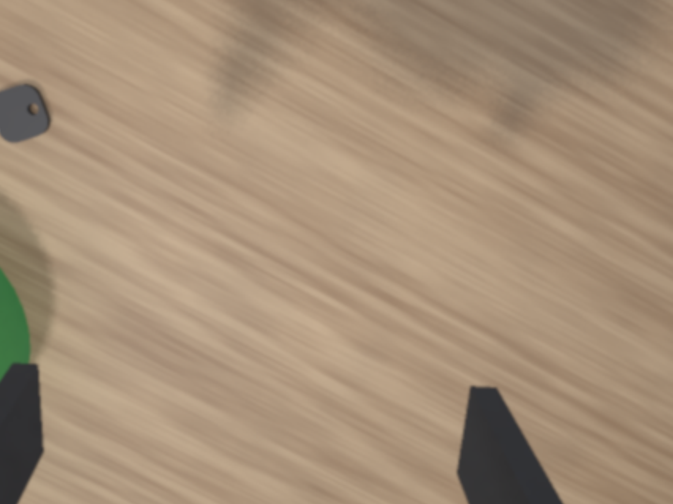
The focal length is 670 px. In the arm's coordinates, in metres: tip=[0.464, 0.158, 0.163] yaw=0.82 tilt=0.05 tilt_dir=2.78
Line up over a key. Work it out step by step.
Key: pixel (7, 117)
Where the gripper would land: (265, 243)
Gap right in the image ~ -0.093 m
Gap up in the image ~ 0.043 m
Image right, in the arm's axes = (cos(yaw), sin(yaw)) = (cos(0.82), sin(0.82)) = (0.682, 0.731)
Image up, in the arm's axes = (-sin(yaw), cos(yaw)) = (-0.731, 0.682)
Move = gap right * image right + gap up * image up = -0.093 * (0.682, 0.731) + 0.043 * (-0.731, 0.682) = (-0.095, -0.039) m
Target = tip + move = (0.464, 0.158) + (-0.095, -0.039) = (0.369, 0.119) m
Distance to move = sqrt((-0.095)**2 + (-0.039)**2) = 0.103 m
Lined up to begin with (within 0.02 m)? 0.103 >= 0.02, so no
